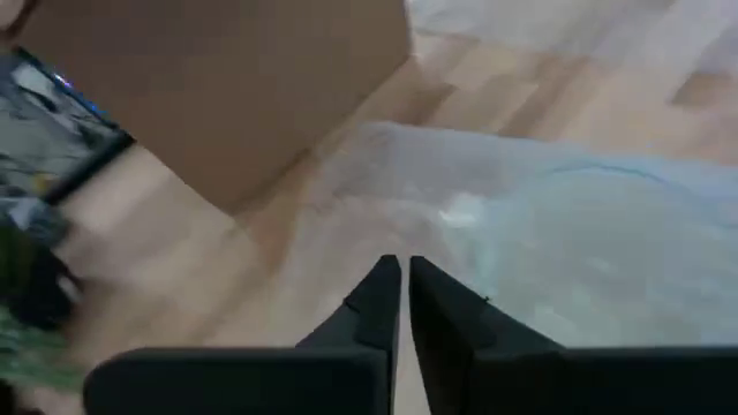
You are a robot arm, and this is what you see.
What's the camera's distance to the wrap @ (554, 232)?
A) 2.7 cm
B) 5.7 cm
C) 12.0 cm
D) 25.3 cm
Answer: D) 25.3 cm
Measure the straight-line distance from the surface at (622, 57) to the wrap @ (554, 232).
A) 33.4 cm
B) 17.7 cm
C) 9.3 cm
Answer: B) 17.7 cm
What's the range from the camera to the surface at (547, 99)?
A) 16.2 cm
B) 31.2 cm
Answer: B) 31.2 cm
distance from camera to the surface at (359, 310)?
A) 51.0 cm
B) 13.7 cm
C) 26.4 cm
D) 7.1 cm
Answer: D) 7.1 cm
